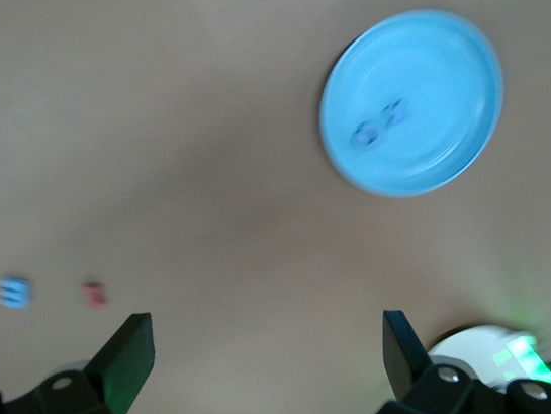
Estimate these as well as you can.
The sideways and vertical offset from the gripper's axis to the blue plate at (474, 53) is 20.4 cm to the right and 15.9 cm up.
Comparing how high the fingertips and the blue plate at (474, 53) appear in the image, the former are lower.
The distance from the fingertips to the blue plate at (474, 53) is 37.0 cm.
